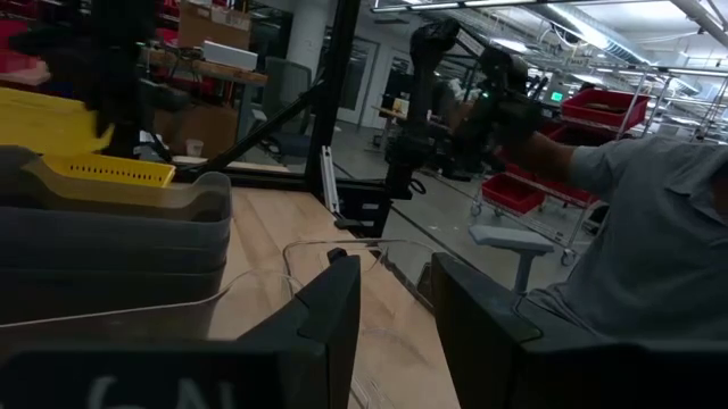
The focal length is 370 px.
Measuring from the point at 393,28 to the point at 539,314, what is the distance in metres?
5.071

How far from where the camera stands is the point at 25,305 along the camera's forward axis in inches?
10.24

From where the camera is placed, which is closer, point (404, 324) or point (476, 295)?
point (476, 295)

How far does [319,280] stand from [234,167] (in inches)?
32.31

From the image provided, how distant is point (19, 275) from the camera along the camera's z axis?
250 mm

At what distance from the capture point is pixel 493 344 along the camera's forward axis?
6.7 centimetres

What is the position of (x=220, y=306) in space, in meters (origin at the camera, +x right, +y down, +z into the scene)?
(-0.157, 0.106, 0.393)

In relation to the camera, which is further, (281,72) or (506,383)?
(281,72)

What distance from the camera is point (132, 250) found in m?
0.268

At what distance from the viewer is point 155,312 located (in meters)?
0.295

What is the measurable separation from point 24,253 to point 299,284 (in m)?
0.279

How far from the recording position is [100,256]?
262 millimetres

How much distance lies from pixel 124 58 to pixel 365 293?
391mm

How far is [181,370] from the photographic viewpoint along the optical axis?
3.3cm

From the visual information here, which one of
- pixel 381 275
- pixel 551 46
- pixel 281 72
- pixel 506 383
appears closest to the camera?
pixel 506 383

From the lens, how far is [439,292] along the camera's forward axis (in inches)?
3.81

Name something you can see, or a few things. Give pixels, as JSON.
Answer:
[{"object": "grey sleeve", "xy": [609, 168]}]

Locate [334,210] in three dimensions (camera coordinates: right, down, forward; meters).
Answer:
(-0.069, 0.007, 0.793)
